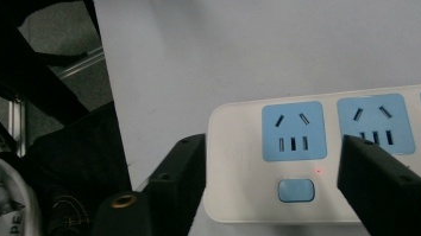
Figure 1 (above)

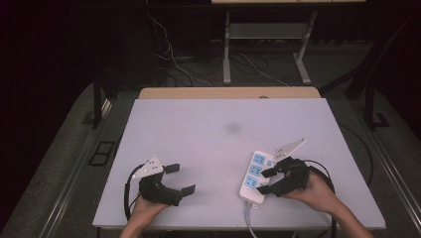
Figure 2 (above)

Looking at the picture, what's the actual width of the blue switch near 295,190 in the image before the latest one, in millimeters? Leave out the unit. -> 11
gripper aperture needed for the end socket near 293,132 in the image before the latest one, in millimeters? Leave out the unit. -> 34
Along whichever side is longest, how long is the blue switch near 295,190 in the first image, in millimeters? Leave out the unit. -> 18
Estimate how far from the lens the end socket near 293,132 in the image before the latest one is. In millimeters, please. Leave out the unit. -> 143
